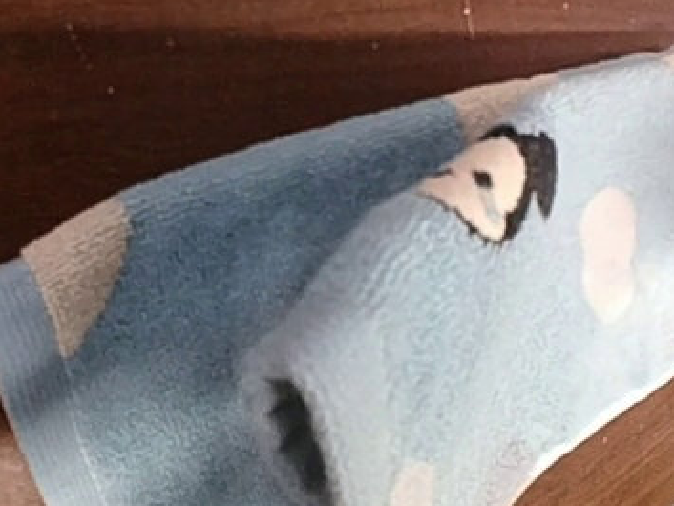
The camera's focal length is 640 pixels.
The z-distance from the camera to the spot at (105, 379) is 5 inches.
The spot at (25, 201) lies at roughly 5 inches from the camera.
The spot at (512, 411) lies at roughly 7 inches from the camera.
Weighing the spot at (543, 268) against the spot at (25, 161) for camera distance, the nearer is the spot at (25, 161).
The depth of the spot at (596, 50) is 8 inches.
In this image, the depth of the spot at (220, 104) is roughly 6 inches.
